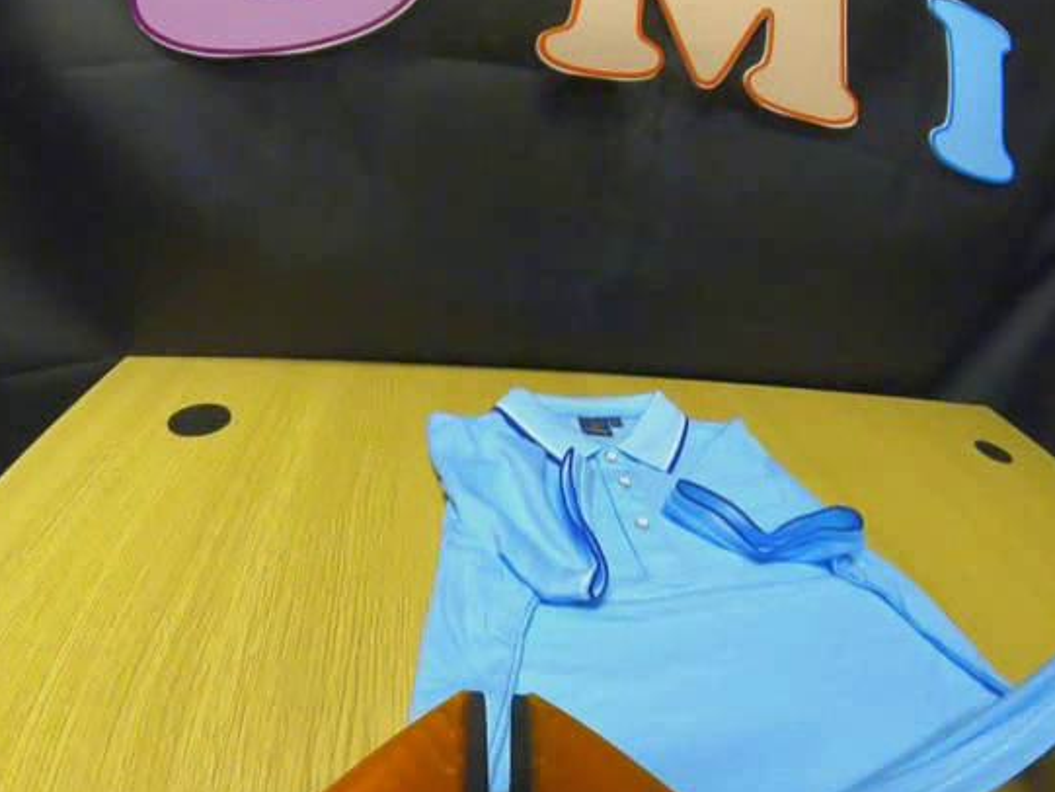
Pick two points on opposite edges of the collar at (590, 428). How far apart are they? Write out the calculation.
True span ≈ 14.0 cm
Opposite edges: (513, 426), (686, 431)
Span in the image = √((686 − 513)² + (431 − 426)²) = 173 px
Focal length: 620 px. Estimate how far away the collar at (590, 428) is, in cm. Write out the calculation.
Depth = focal length × true span / span in the image = 620 × 14.0 / 173 = 50.2 cm
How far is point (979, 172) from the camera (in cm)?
48.7
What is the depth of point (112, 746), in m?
0.20
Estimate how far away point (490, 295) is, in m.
0.55
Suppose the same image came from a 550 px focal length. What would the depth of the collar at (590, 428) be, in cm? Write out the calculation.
Depth = focal length × true span / span in the image = 550 × 14.0 / 173 = 44.5 cm
